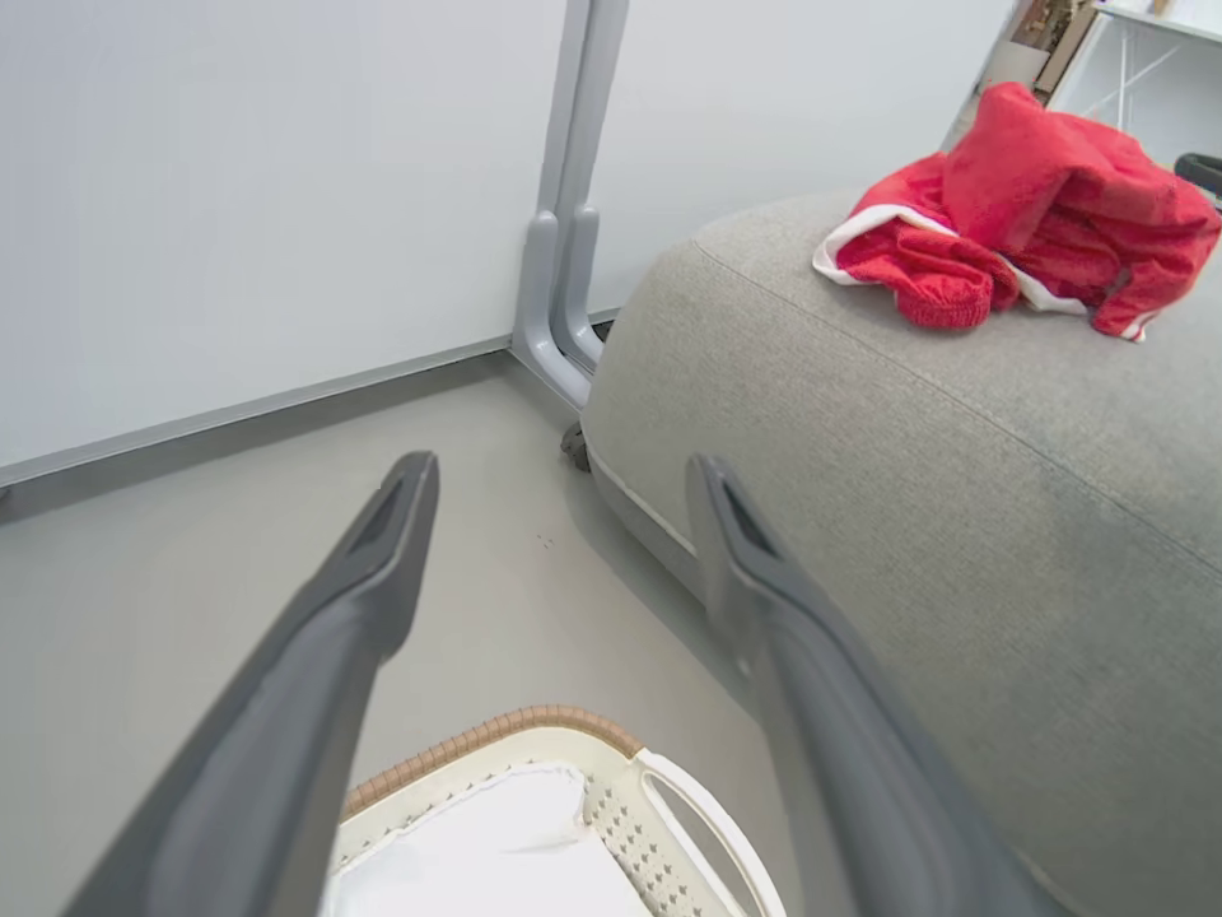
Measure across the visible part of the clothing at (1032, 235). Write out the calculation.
Real size ≈ 18.7 cm
Edge pixels: (904, 168), (1166, 305)
Apparent size = √((1166 - 904)² + (305 - 168)²) = 296 px
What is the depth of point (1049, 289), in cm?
39.4
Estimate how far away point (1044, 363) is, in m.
0.366
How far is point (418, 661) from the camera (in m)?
0.517
